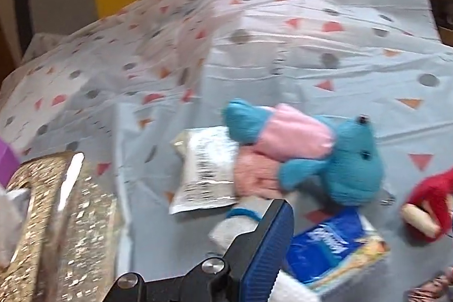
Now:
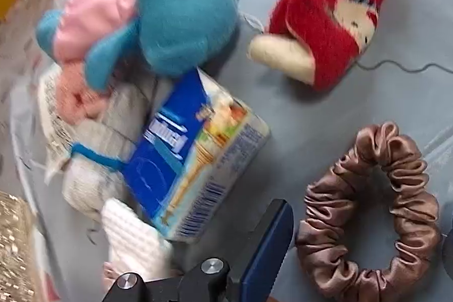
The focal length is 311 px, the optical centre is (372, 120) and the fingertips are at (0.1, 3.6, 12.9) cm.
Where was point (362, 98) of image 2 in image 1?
[447, 251]
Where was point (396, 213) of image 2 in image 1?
out of view
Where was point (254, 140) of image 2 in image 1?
[384, 262]
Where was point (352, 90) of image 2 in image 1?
[442, 246]
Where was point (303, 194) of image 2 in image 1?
[406, 292]
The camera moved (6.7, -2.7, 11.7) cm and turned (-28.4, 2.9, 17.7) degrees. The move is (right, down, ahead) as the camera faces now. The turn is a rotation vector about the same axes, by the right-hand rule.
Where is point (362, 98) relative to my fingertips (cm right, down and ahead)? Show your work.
Same point in image 1: (447, 251)
Lens distortion: too large to triangulate
Depth by eye ≈ 15.1 cm
Right of the camera = (x - centre x) × depth / focal length = (362 - 372) × 15.1 / 311 = -0.5 cm
Down from the camera = (y - centre y) × depth / focal length = (98 - 120) × 15.1 / 311 = -1.1 cm
From the fingertips = (right, down, depth) - fingertips = (-0.5, -1.1, 15.1) - (0.1, 3.6, 12.9) = (-0.6, -4.7, 2.2) cm
Between the fingers? no
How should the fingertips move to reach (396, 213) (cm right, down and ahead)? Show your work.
Same point in image 1: out of view, so can't triangulate
Depth by eye ≈ 11.6 cm
Right of the camera = (x - centre x) × depth / focal length = (396 - 372) × 11.6 / 311 = 0.9 cm
Down from the camera = (y - centre y) × depth / focal length = (213 - 120) × 11.6 / 311 = 3.5 cm
From the fingertips = (right, down, depth) - fingertips = (0.9, 3.5, 11.6) - (0.1, 3.6, 12.9) = (0.8, -0.1, -1.3) cm
Between the fingers? yes
